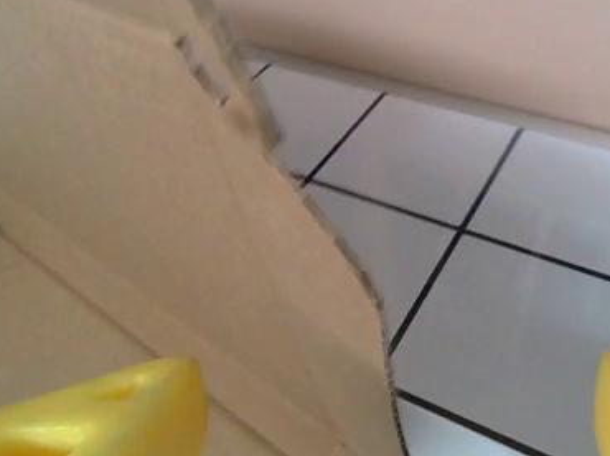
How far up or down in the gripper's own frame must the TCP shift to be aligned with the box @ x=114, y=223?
Down 5.0 cm.
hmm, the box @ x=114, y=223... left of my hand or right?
Left.
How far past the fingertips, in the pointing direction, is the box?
11.9 cm.
